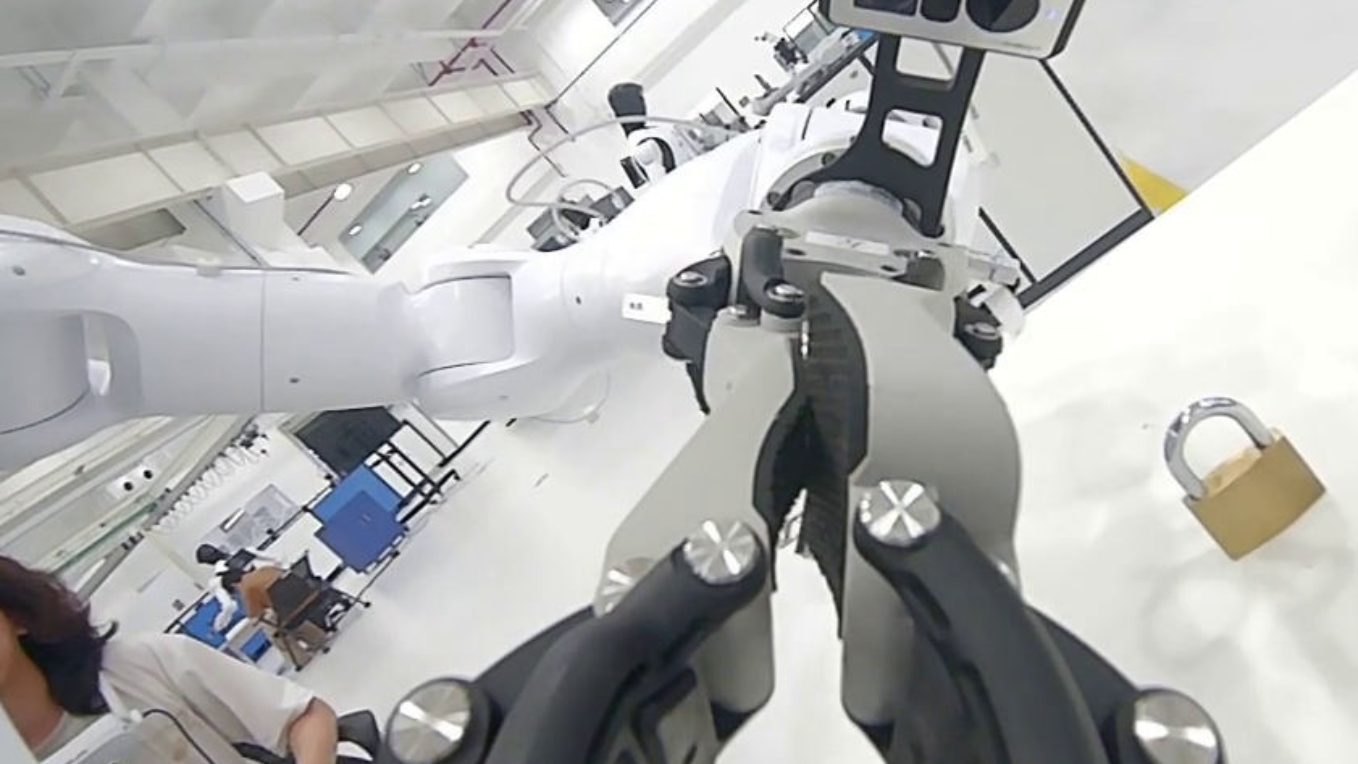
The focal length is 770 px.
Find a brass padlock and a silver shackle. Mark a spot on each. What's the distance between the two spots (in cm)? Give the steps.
Brass padlock: at (1268, 485), depth ≈ 29.1 cm
Silver shackle: at (1195, 414), depth ≈ 30.4 cm
Gap in the image plane ≈ 3.4 cm
Depth gap = 30.4 − 29.1 = 1.3 cm
Straight-line distance = √(gap in the image plane² + depth gap²) = √(3.4² + 1.3²) = 3.6 cm
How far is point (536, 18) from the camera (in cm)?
664.8
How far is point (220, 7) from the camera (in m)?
4.734
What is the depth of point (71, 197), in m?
4.543
